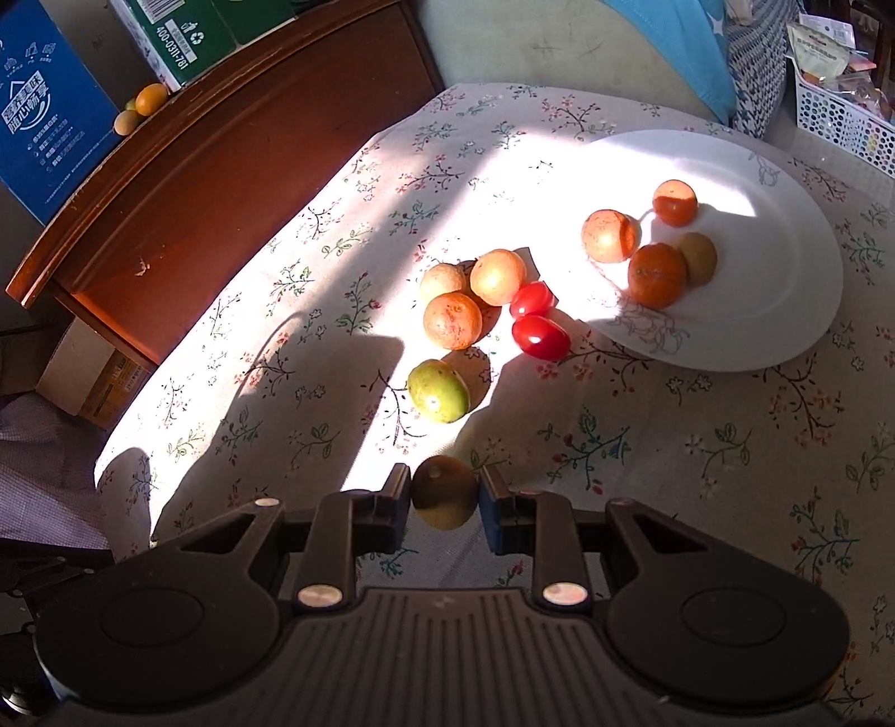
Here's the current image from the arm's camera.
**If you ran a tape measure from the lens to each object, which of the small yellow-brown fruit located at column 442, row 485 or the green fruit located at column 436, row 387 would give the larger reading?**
The green fruit.

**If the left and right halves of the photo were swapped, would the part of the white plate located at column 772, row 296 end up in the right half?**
No.

